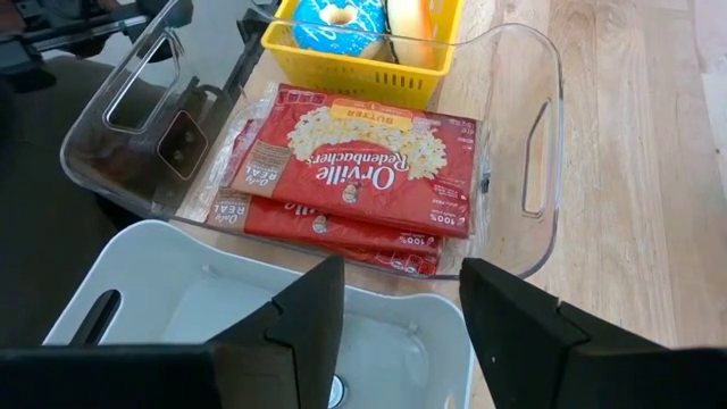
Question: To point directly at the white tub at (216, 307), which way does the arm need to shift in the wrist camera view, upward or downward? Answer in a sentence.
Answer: The gripper, to aim squarely at the white tub at (216, 307), must move in the image down.

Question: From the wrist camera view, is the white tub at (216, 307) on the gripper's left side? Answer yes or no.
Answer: Yes.

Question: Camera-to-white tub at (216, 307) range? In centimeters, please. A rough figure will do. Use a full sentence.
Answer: The distance from the camera to the white tub at (216, 307) comes out to 25 centimeters.

